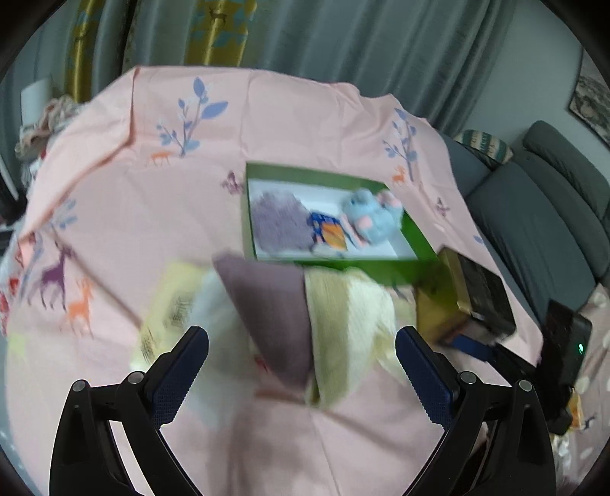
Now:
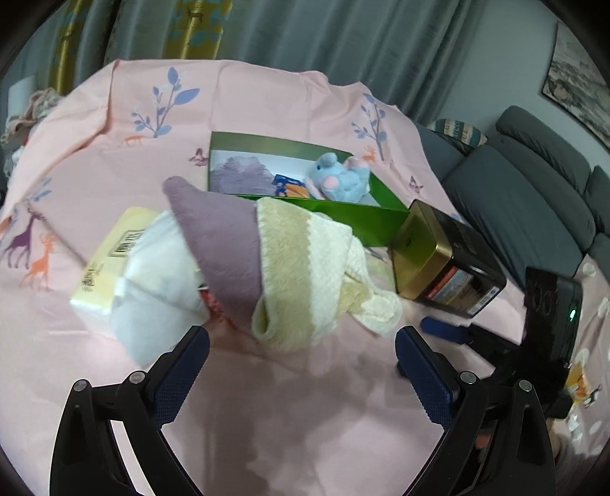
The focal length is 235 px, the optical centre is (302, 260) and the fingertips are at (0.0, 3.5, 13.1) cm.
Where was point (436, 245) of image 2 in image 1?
[457, 303]
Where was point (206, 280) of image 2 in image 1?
[261, 351]
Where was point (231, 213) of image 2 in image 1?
[282, 286]
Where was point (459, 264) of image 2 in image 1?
[476, 319]
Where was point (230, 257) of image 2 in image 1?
[282, 330]
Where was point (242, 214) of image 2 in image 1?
[291, 287]
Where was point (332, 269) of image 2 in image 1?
[367, 331]
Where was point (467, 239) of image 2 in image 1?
[486, 289]
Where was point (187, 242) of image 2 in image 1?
[241, 316]
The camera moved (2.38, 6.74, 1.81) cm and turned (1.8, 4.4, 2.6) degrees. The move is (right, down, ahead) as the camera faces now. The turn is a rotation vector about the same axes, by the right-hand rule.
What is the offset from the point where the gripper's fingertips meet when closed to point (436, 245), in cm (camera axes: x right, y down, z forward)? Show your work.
Match in image 1: (457, 303)
Lens distortion: too large to triangulate
Depth: about 22.5 cm
Right of the camera: about 14.4 cm
Down from the camera: about -1.6 cm
From the fingertips = (right, down, depth) - fingertips = (14.4, -1.6, 22.5) - (0.0, 3.5, 13.1) = (14.4, -5.1, 9.4) cm
Is that point where the fingertips would close? no
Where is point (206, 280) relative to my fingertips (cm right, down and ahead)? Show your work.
Match in image 1: (261, 351)
Lens distortion: too large to triangulate
Depth: about 13.6 cm
Right of the camera: about -5.9 cm
Down from the camera: about 1.2 cm
From the fingertips = (right, down, depth) - fingertips = (-5.9, 1.2, 13.6) - (0.0, 3.5, 13.1) = (-5.9, -2.3, 0.5) cm
Is that point where the fingertips would close? no
